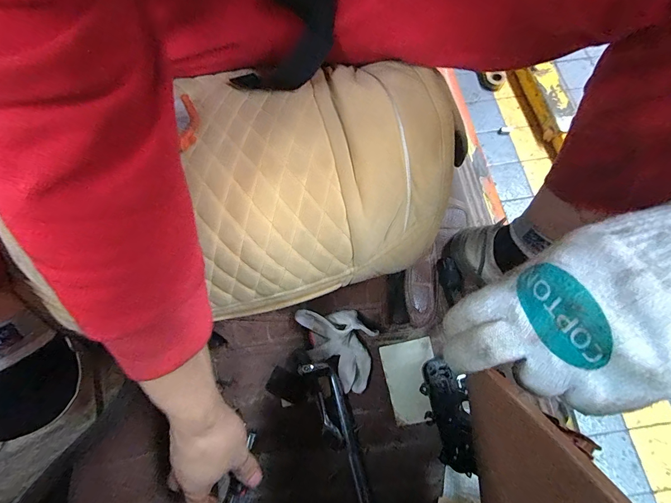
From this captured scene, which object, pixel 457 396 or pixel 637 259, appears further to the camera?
pixel 457 396

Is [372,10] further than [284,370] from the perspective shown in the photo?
No

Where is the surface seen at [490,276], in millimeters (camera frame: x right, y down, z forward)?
(224, 36, 477)

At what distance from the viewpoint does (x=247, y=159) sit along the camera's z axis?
30.3 cm

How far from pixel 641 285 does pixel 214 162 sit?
316mm

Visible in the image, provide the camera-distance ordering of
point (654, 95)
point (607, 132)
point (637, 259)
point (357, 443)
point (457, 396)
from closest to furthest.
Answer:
point (637, 259) < point (654, 95) < point (607, 132) < point (457, 396) < point (357, 443)

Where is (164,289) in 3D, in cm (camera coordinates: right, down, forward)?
(-12.0, 2.6, 23.1)

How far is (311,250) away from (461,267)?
0.283m

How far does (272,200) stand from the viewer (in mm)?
302

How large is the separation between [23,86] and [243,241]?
181 mm

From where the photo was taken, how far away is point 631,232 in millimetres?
181

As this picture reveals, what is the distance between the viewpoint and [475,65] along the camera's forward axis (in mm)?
293

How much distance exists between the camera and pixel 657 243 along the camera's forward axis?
0.171 m

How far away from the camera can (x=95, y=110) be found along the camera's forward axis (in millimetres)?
159

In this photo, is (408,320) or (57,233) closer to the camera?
(57,233)

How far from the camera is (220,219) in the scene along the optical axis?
0.982ft

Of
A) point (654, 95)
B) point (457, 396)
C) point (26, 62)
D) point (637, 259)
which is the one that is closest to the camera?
point (26, 62)

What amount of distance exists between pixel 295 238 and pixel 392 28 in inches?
8.15

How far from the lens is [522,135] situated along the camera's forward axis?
51.55 inches

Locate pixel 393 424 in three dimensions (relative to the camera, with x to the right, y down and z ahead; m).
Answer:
(0.087, 0.257, 0.490)

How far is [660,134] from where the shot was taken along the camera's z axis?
26.4 cm

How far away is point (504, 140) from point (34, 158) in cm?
147.4

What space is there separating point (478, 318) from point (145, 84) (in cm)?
24.1
